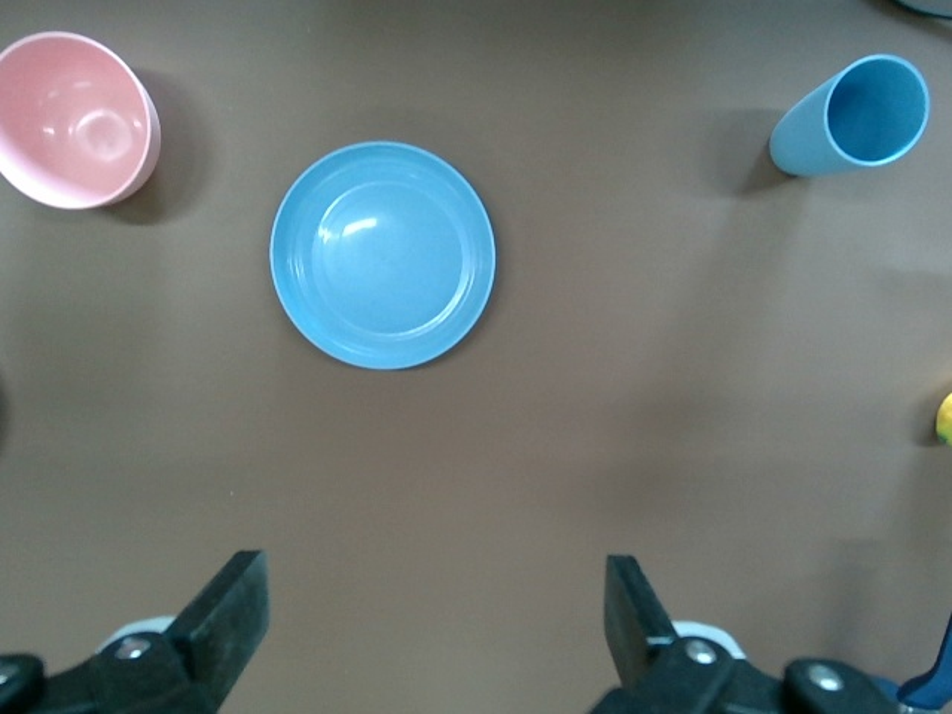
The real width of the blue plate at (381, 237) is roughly 7.8 in.
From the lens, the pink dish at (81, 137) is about 19.8 in away.
